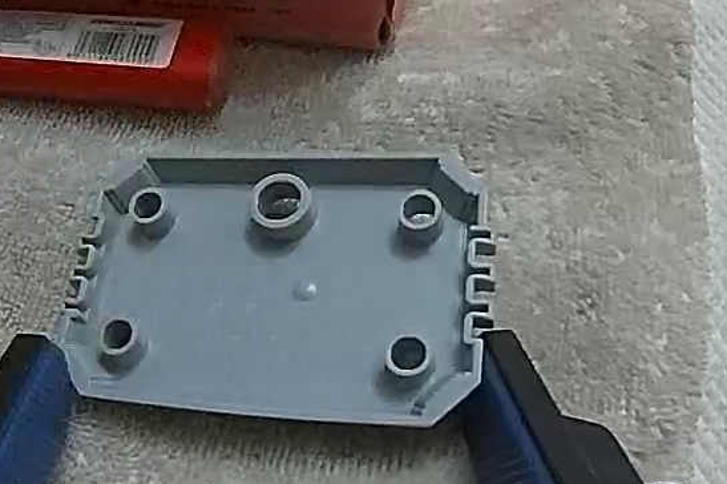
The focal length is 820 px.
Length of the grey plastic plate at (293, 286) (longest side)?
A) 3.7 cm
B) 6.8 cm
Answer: B) 6.8 cm
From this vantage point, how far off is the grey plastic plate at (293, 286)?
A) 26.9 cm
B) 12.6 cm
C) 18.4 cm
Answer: B) 12.6 cm
